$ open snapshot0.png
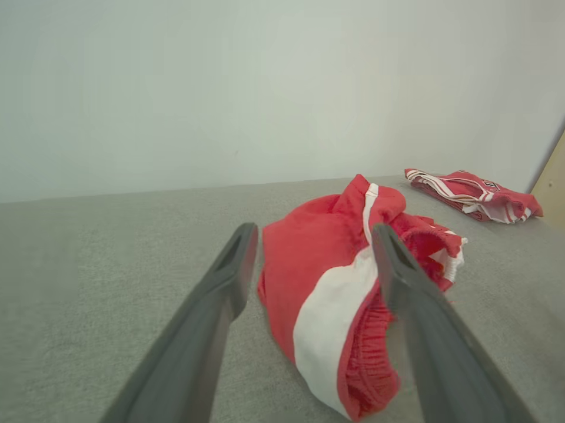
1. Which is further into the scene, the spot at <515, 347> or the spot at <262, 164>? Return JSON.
{"value": "spot at <262, 164>"}
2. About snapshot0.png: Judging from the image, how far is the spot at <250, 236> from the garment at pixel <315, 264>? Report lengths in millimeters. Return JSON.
{"value_mm": 117}
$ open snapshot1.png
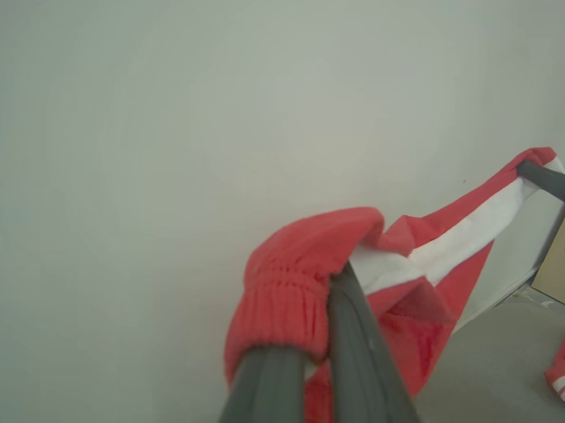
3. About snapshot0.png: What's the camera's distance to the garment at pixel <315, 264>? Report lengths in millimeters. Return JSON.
{"value_mm": 210}
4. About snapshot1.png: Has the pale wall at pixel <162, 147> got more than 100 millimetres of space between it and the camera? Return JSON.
{"value": true}
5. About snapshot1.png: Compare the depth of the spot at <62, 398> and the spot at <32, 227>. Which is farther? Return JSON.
{"value": "spot at <62, 398>"}
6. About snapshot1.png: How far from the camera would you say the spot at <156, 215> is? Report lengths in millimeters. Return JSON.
{"value_mm": 240}
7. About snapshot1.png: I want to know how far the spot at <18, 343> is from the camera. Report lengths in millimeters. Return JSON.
{"value_mm": 213}
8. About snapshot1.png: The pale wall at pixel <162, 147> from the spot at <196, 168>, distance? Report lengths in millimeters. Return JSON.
{"value_mm": 31}
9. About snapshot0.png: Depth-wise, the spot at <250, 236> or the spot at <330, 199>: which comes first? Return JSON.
{"value": "spot at <250, 236>"}
